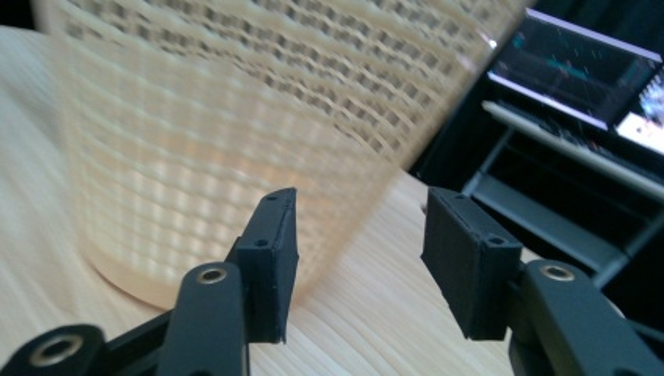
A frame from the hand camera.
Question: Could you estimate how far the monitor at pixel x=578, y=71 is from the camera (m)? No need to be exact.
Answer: 1.6 metres

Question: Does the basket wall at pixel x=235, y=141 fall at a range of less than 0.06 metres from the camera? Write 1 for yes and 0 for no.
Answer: 0

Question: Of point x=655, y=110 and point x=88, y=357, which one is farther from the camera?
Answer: point x=655, y=110

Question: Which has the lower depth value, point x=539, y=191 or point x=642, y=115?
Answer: point x=642, y=115

